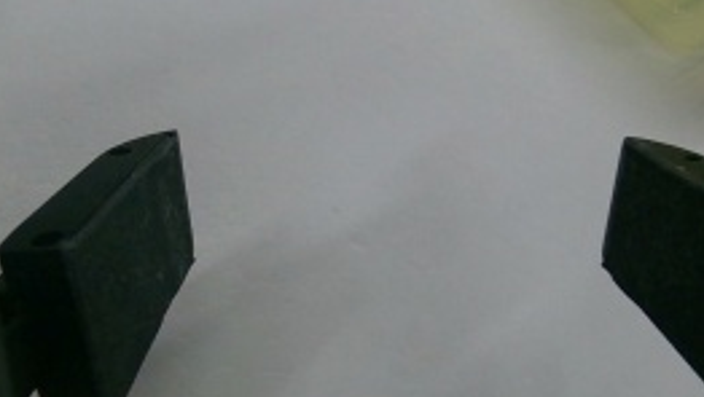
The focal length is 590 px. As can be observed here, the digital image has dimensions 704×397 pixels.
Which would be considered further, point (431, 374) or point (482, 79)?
point (482, 79)

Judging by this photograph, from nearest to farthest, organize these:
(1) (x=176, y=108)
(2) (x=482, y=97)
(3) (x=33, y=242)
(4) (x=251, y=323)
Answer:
(3) (x=33, y=242)
(4) (x=251, y=323)
(1) (x=176, y=108)
(2) (x=482, y=97)

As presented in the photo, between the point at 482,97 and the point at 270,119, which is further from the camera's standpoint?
the point at 482,97

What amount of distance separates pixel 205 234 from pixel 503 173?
84mm

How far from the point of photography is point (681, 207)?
87 millimetres

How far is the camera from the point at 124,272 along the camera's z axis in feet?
0.26

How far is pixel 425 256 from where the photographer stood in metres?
0.14

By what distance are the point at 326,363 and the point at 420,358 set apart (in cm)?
2.2

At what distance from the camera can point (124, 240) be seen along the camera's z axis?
80 millimetres

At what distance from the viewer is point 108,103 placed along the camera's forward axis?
0.464ft

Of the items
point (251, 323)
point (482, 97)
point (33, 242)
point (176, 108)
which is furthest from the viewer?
point (482, 97)

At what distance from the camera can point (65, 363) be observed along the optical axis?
0.238 ft

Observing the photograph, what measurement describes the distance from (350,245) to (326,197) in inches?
0.55

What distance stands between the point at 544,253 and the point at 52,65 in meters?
0.13

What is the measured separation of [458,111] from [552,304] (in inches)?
2.40

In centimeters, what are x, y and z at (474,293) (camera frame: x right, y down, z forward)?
(3.0, 2.3, 14.4)

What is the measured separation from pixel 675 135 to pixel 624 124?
0.02m

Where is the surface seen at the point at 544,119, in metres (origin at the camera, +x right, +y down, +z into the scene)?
(0.060, -0.025, 0.179)

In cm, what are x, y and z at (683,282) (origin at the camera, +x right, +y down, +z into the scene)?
(5.0, 1.3, 8.7)

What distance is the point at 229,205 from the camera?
13.8cm

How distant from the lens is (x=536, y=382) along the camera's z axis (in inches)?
5.41

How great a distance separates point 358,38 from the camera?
0.17 metres

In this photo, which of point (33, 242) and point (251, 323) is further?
point (251, 323)
